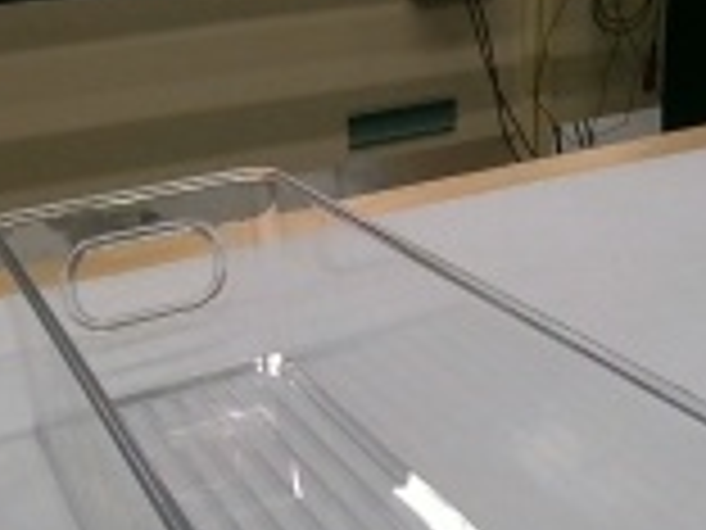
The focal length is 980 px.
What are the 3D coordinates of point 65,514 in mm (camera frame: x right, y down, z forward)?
(-84, 73, 281)

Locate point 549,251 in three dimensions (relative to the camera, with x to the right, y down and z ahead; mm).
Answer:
(92, -6, 464)

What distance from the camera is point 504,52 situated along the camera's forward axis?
1.79 meters

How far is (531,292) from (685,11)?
4.597 feet

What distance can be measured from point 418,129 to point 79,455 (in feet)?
5.16

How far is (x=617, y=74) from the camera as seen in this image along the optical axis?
1.93 meters

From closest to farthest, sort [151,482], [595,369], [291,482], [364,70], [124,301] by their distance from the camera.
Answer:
[151,482]
[595,369]
[291,482]
[124,301]
[364,70]

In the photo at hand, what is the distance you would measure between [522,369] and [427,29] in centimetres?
154.0

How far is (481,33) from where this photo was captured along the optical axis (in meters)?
1.76

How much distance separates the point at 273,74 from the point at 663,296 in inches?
49.82

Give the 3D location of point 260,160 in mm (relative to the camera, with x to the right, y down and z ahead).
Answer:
(-156, -172, 1649)

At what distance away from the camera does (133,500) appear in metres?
0.18

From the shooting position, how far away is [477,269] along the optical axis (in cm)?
44.8

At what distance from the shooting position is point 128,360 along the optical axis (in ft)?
1.12

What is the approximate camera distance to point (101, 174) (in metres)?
1.53

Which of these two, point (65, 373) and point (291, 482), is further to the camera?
point (291, 482)

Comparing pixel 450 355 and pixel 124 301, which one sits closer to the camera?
pixel 450 355

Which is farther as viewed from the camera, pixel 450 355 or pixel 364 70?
pixel 364 70

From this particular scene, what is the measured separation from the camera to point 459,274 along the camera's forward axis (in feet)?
0.80

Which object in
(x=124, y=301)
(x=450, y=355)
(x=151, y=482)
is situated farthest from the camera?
(x=124, y=301)

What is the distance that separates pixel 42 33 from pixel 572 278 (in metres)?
1.18

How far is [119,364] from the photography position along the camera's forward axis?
340 mm

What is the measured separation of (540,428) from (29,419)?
0.625ft
